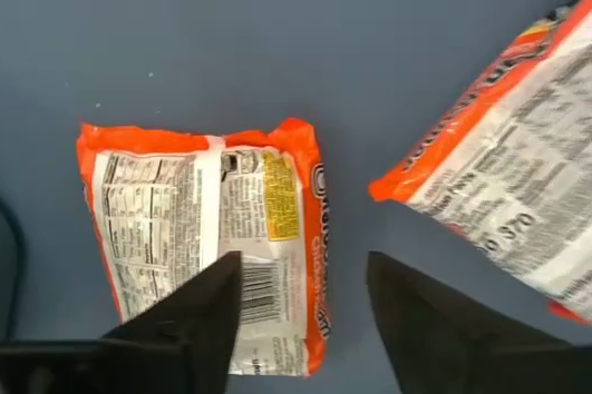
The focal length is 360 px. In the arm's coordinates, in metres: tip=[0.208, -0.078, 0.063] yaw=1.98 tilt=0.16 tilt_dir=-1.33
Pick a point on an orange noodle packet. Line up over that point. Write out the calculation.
Orange noodle packet: pixel (202, 240)
Spot straight below the gripper: (314, 213)
Error right in the picture ≈ -0.047 m
Error up in the picture ≈ -0.011 m
Picture right, in the arm's axes = (cos(yaw), sin(yaw)) = (cos(1.98), sin(1.98)) = (-0.398, 0.917)
Picture up, in the arm's axes = (-sin(yaw), cos(yaw)) = (-0.917, -0.398)
Move = error right · picture right + error up · picture up = -0.047 · (-0.398, 0.917) + (-0.011) · (-0.917, -0.398) = (0.029, -0.039) m
New position = tip + move = (0.208, -0.078) + (0.029, -0.039) = (0.237, -0.117) m
Length of the move = √(0.029² + (-0.039)²) = 0.049 m
Lined up to begin with (within 0.02 m)? 0.049 ≥ 0.02, so no
